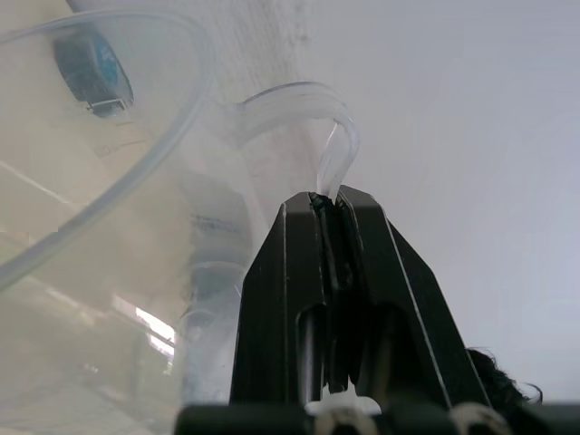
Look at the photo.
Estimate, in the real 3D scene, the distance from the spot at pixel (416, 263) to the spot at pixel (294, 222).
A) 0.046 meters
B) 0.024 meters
B) 0.024 meters
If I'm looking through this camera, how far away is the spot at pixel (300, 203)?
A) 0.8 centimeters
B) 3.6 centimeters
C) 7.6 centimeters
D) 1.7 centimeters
C) 7.6 centimeters
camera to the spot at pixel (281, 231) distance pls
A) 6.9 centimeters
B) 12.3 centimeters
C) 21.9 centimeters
A) 6.9 centimeters
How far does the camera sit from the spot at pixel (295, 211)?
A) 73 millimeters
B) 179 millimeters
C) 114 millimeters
A) 73 millimeters
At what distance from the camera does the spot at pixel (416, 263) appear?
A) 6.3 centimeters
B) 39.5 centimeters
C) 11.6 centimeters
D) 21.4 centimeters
A) 6.3 centimeters
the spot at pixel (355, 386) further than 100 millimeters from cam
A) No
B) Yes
A) No
